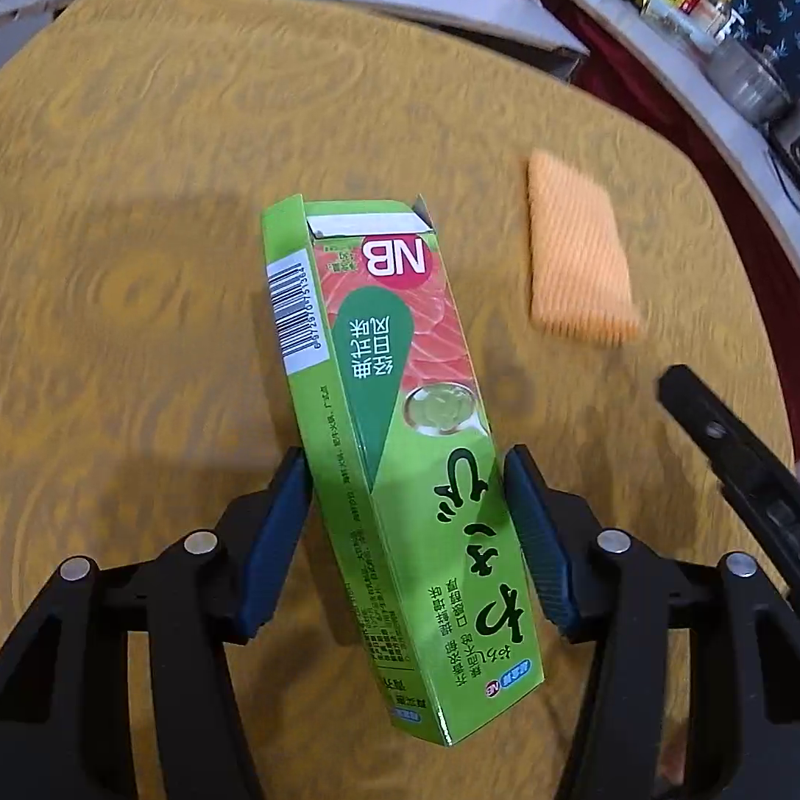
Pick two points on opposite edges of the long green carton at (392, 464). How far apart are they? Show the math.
True size ~ 4.8 cm
Edges: (315, 485), (491, 439)
Apparent size = sqrt((491 - 315)**2 + (485 - 439)**2) = 182 px
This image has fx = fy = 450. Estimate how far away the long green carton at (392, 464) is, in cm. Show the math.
Depth = focal length * true size / apparent size = 450 * 4.8 / 182 = 11.9 cm
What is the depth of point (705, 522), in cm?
20.3
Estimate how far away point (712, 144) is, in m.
0.47
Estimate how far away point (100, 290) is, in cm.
16.0
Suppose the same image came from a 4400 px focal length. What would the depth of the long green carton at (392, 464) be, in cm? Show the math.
Depth = focal length * true size / apparent size = 4400 * 4.8 / 182 = 116.0 cm
